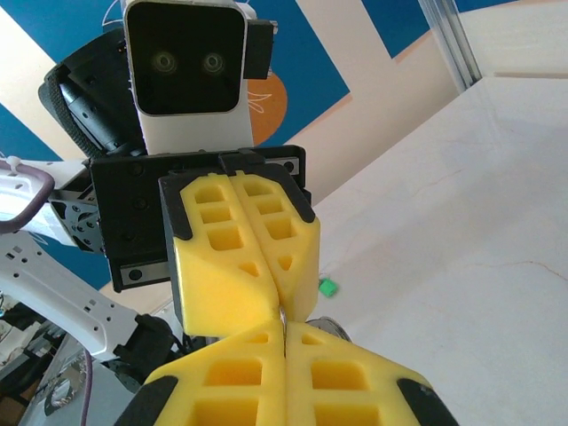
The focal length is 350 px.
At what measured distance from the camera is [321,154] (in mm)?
768

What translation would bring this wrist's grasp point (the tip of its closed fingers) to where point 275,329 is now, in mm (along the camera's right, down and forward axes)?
(-3, -6, -10)

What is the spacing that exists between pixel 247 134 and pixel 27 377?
1.774 m

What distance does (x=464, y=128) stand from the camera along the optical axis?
0.614 meters

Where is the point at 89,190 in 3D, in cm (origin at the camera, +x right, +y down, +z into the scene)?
(-15.2, -1.8, 27.2)

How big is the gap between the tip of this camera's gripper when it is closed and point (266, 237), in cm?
3.4

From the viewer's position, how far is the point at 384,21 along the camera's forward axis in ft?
2.269

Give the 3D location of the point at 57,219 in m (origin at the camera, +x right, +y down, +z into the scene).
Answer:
(-0.173, 0.005, 0.266)

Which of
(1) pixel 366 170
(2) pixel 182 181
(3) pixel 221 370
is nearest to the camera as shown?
(3) pixel 221 370

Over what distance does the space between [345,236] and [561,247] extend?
0.982 feet

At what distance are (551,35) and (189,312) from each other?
0.696 metres

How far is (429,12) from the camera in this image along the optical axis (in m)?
0.695

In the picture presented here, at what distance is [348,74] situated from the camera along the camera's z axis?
0.716 m

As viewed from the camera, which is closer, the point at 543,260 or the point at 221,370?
the point at 221,370

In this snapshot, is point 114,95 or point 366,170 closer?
point 114,95

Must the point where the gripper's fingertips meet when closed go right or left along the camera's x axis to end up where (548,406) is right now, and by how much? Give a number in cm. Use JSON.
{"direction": "right", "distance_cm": 20.6}

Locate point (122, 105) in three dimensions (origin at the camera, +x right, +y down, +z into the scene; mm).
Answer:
(-92, -62, 199)

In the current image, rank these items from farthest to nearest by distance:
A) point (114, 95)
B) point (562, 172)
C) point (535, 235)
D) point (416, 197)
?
point (416, 197)
point (562, 172)
point (535, 235)
point (114, 95)

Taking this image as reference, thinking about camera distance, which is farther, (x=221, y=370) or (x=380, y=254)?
(x=380, y=254)

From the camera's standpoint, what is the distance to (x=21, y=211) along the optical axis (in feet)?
0.901

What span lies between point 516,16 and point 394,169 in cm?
31.2

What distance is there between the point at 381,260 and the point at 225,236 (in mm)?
421

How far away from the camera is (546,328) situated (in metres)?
0.309

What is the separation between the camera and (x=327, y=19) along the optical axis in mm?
669

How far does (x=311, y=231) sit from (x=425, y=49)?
0.762m

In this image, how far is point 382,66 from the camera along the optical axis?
724 millimetres

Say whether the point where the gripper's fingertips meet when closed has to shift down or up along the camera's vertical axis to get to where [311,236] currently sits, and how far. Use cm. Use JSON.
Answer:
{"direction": "up", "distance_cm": 2.6}
